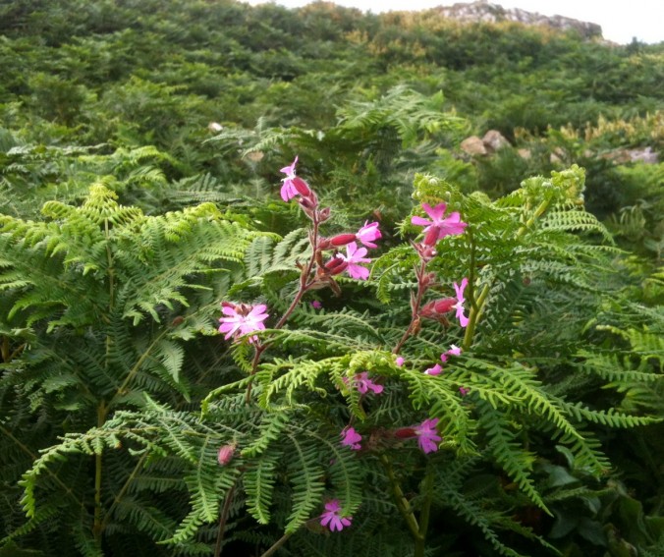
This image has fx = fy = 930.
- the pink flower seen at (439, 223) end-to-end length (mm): 24
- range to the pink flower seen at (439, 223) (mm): 397
